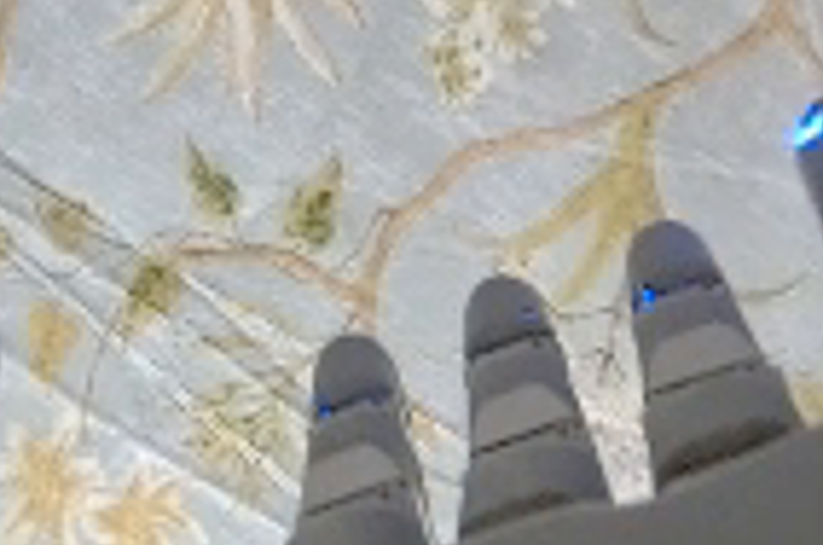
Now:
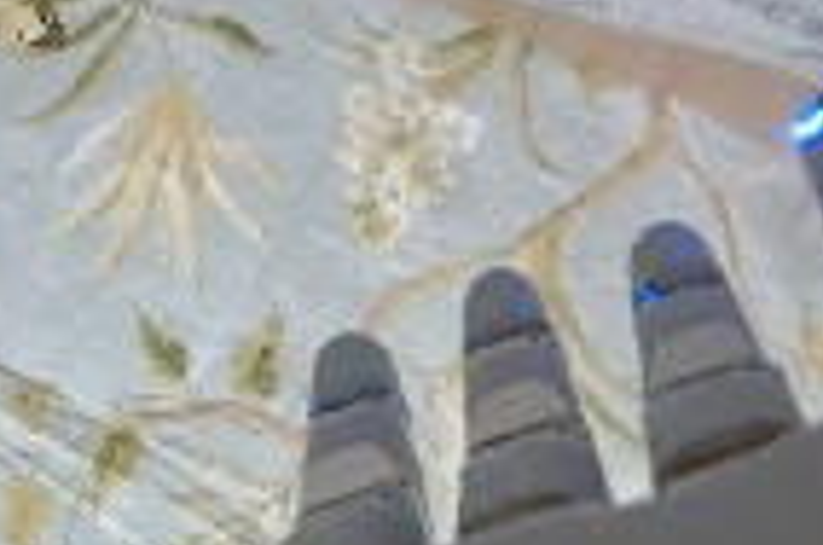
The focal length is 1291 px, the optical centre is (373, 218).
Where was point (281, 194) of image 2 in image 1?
[355, 29]
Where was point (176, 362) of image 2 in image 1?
[225, 199]
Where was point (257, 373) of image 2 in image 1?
[312, 221]
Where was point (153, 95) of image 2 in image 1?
out of view
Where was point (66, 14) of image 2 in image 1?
out of view
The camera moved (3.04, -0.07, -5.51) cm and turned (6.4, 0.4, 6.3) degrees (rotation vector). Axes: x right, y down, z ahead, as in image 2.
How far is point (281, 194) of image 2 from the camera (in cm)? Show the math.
In image 1: (355, 29)
Lens distortion: small, but non-square pixels can throw off triangulation
Depth by eye ≈ 67.4 cm
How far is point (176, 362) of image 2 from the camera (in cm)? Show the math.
In image 1: (225, 199)
Lens distortion: small, but non-square pixels can throw off triangulation
Depth by eye ≈ 67.2 cm
